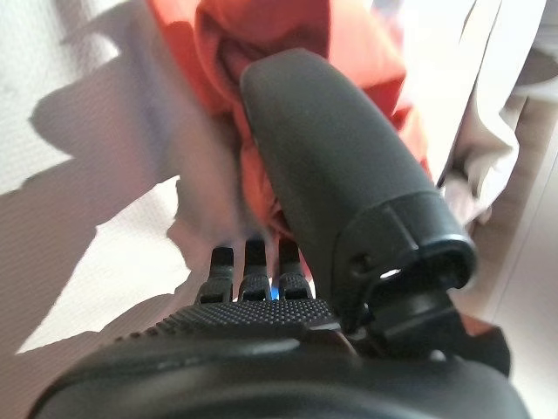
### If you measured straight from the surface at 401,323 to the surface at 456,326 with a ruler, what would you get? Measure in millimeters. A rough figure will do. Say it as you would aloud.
Ten millimetres.

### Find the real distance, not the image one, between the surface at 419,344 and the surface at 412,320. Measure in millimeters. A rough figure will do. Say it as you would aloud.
Four millimetres.

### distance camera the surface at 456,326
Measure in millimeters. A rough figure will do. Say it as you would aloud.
Fifty-two millimetres.

